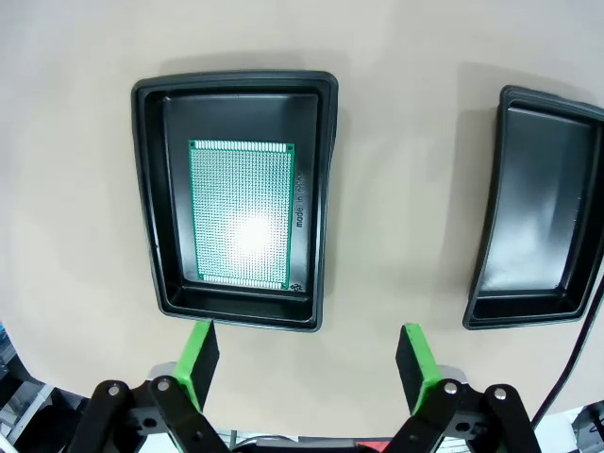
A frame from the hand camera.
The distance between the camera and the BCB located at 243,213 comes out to twenty-six centimetres.
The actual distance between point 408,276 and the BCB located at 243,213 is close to fourteen centimetres.
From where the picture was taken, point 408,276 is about twenty-seven centimetres away.
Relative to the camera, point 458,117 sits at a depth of twenty-two centimetres.
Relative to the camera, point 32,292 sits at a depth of thirty-two centimetres.
